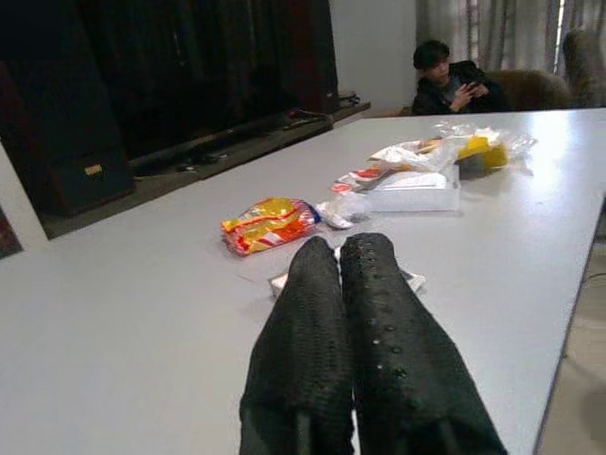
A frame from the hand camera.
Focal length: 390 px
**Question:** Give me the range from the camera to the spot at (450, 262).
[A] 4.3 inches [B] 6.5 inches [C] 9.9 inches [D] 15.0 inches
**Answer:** D

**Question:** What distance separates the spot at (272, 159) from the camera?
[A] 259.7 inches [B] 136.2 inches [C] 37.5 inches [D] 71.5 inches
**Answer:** C

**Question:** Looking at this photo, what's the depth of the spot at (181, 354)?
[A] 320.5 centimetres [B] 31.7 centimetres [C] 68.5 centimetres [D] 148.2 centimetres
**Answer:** B

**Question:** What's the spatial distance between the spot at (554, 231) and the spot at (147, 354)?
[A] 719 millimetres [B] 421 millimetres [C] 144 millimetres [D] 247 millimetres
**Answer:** B

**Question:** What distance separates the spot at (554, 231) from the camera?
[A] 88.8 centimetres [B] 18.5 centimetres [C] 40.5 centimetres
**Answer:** C

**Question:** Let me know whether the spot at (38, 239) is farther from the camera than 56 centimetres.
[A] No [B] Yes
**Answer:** B

